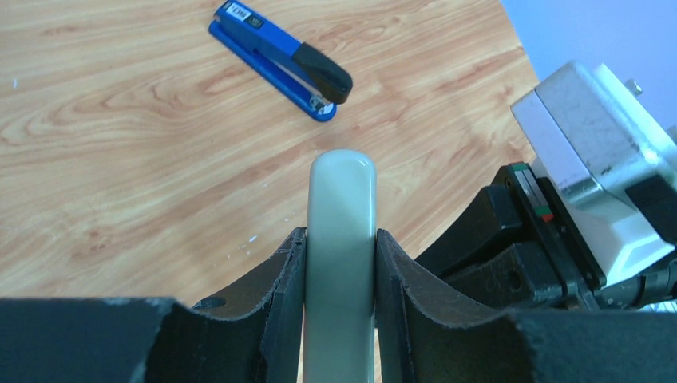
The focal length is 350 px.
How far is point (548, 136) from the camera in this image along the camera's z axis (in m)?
0.103

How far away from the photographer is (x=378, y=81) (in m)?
0.437

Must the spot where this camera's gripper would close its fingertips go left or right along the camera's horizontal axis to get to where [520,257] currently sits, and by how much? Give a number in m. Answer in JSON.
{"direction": "right", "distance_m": 0.069}

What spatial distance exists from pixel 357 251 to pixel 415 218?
1.008ft

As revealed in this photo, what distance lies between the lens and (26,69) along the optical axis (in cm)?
26.9

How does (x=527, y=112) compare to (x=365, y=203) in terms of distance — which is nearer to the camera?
(x=527, y=112)

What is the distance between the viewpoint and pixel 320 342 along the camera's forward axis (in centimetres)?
12.5

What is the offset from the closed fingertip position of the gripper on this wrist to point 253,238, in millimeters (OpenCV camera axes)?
(-86, 24, 180)

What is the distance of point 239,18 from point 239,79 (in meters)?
0.056

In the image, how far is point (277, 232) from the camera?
342mm

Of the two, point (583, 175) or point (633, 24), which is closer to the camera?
point (583, 175)

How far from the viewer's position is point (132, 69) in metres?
0.305

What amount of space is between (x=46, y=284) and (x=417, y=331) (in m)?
0.304

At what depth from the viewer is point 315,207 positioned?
0.446 feet

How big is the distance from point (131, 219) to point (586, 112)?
0.312 metres

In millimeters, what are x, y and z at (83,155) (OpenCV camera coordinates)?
(-211, -32, 276)

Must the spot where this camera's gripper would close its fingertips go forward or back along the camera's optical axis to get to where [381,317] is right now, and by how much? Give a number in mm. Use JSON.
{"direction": "back", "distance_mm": 38}

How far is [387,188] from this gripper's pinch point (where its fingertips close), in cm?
27.2

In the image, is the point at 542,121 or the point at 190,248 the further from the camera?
the point at 190,248

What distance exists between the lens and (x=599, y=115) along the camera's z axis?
0.307 ft

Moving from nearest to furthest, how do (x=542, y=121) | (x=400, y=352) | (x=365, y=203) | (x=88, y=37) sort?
(x=400, y=352) → (x=542, y=121) → (x=365, y=203) → (x=88, y=37)

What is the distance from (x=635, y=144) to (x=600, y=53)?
664 mm

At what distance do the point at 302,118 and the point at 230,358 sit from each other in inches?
13.61

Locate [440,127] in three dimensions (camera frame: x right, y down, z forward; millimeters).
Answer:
(132, -93, 477)

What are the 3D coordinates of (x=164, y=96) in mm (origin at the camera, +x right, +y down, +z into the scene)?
(-165, -89, 313)

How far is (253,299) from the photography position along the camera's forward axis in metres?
0.076

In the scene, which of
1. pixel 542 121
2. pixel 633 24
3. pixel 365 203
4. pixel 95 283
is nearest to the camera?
pixel 542 121
